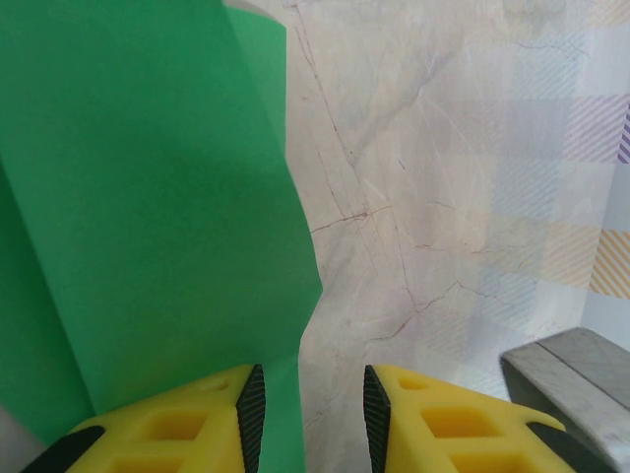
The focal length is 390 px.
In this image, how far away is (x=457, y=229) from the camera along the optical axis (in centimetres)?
16.7

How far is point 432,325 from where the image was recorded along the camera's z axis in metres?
0.167

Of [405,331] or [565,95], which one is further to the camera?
[565,95]

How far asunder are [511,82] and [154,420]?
197 mm

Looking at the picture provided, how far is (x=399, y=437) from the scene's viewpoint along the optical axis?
61mm

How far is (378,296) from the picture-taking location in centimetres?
13.1

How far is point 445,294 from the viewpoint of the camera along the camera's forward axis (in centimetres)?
17.0

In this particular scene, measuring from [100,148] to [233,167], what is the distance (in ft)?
0.083

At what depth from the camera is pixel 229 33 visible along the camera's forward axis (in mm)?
74

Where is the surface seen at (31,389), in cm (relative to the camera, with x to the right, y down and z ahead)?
(-4.5, 2.5, 6.2)

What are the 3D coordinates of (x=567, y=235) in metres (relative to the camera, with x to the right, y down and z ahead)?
(0.223, -0.002, 0.331)

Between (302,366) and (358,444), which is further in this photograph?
(358,444)

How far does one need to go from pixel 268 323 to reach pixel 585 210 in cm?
39.3

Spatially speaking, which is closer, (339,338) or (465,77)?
(339,338)

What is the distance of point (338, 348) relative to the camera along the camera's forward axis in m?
0.120

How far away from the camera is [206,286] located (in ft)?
0.267

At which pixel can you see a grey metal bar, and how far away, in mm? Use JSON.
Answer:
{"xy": [566, 379], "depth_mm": 83}

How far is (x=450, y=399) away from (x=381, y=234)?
0.208ft
